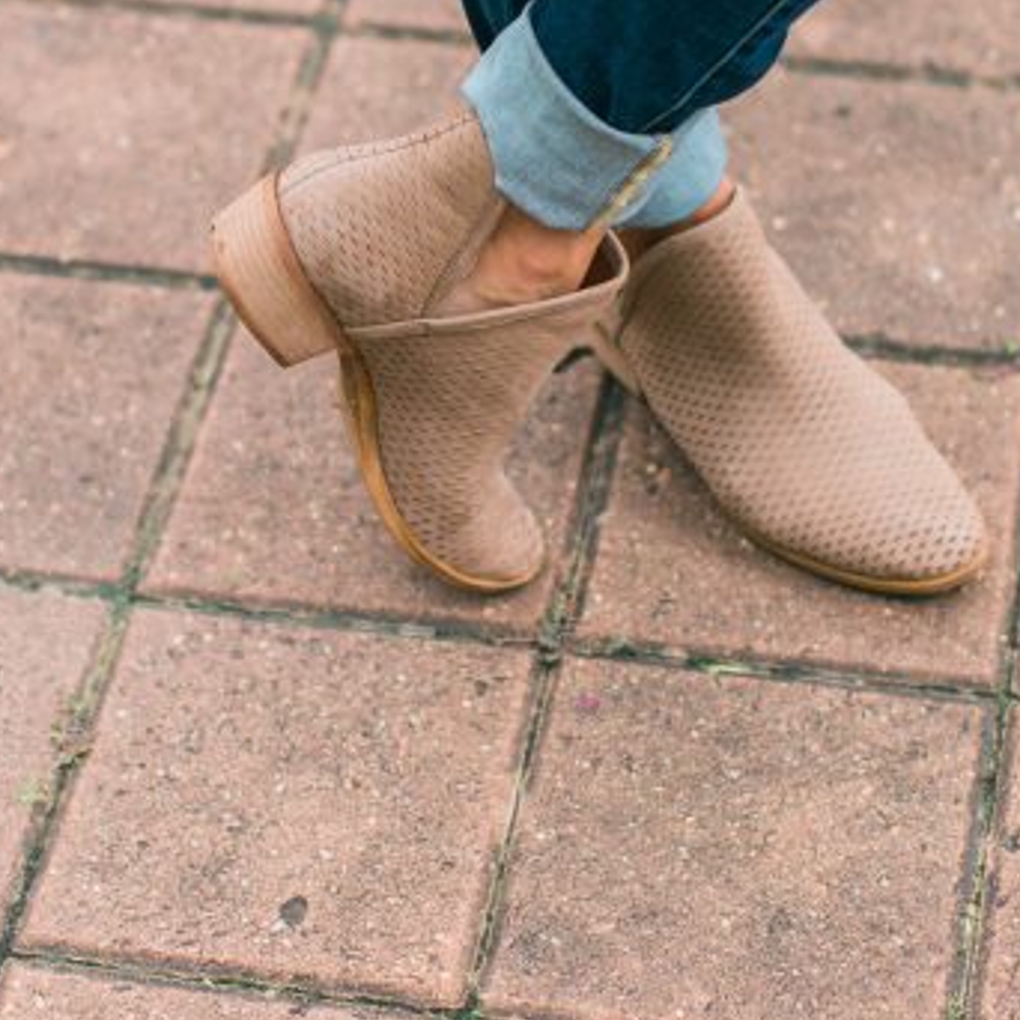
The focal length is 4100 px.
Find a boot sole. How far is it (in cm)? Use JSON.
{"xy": [308, 335], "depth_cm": 162.6}
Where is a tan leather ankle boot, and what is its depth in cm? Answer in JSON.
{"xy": [398, 332], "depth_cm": 159.5}
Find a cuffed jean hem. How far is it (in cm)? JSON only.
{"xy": [583, 147], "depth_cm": 153.0}
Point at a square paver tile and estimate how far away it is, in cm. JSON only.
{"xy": [287, 803], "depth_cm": 161.8}
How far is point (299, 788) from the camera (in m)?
1.623
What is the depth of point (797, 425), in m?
1.709
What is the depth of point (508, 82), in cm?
153.7
